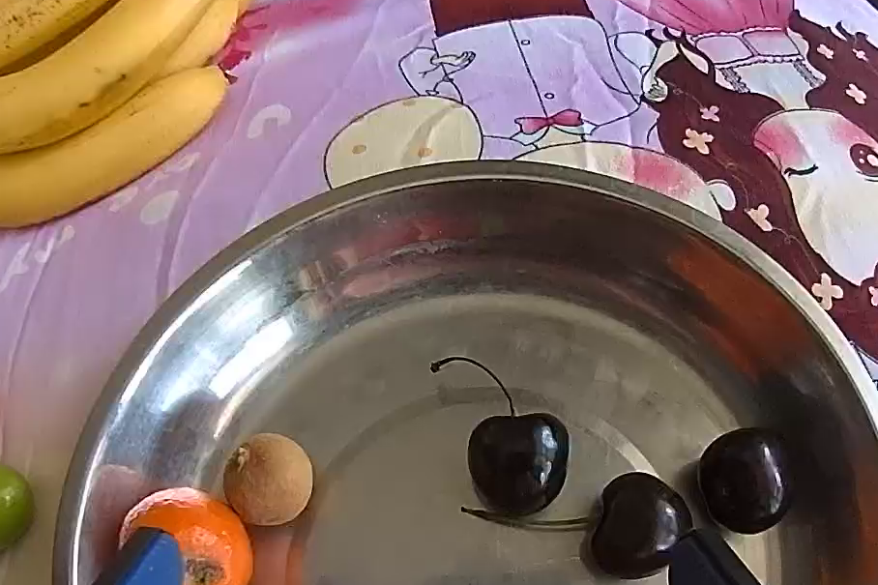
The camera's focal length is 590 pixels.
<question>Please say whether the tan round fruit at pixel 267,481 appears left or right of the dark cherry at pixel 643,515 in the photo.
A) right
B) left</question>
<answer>B)</answer>
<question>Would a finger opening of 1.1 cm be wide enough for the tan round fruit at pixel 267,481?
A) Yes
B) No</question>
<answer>B)</answer>
